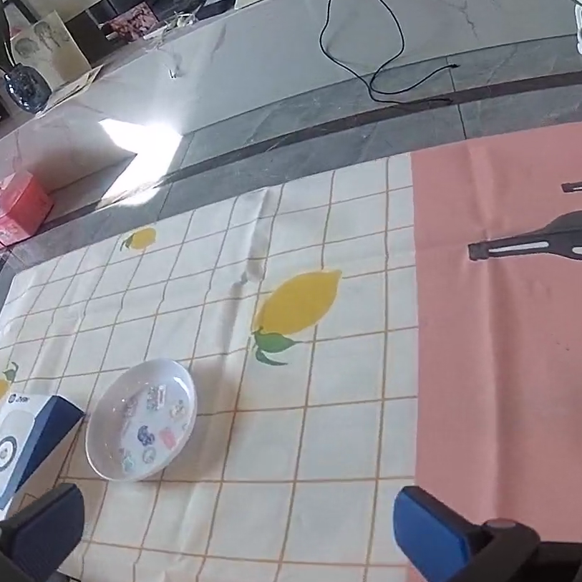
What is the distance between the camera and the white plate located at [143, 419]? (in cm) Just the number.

37.8

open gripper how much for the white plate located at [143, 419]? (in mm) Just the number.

97

